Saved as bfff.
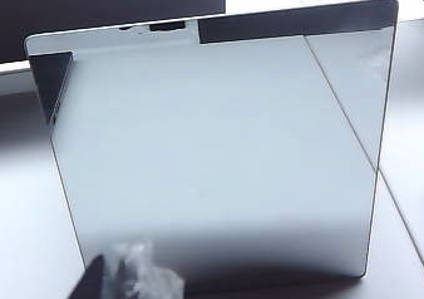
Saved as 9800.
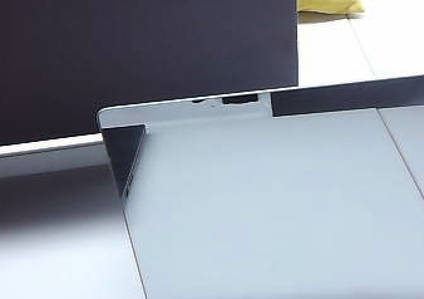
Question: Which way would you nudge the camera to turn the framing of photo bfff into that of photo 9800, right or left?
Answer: Left

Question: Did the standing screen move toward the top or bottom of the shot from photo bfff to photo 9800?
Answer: Bottom

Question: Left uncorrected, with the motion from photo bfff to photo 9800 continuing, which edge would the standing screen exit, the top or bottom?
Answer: Bottom

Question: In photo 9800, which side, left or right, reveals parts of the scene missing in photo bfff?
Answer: Left

